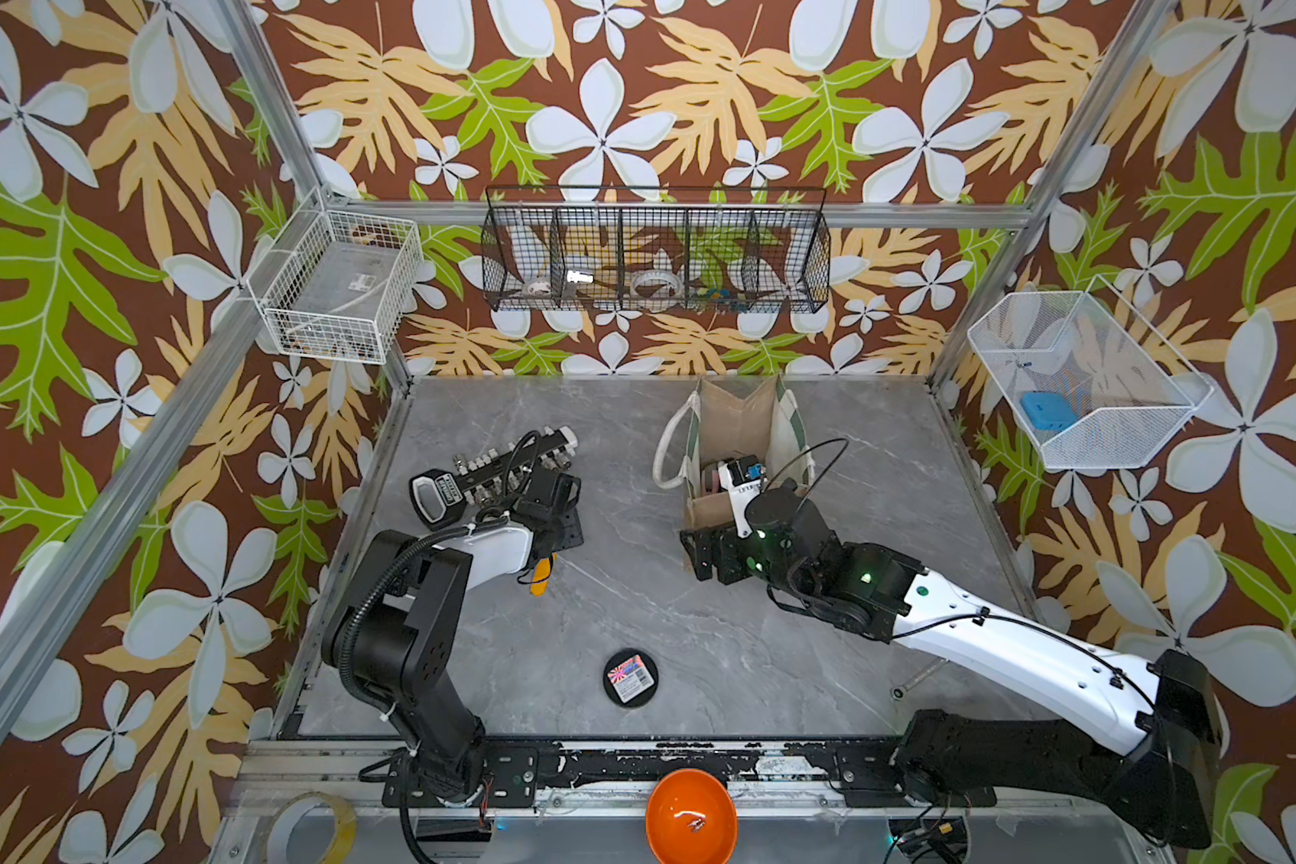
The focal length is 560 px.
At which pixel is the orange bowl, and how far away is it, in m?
(691, 816), 0.718 m
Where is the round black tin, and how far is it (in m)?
(630, 677), 0.820 m
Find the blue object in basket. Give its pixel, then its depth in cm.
(1047, 411), 82.3 cm
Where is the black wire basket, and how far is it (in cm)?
(582, 248), 100.4 cm
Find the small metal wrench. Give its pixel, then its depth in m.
(898, 693), 0.822 m
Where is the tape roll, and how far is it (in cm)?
(343, 839), 67.6 cm
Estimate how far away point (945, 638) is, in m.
0.486
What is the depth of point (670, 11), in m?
0.735
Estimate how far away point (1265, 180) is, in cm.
59.9
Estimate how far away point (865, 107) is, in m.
0.832
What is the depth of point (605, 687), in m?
0.810
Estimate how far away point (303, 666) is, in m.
0.897
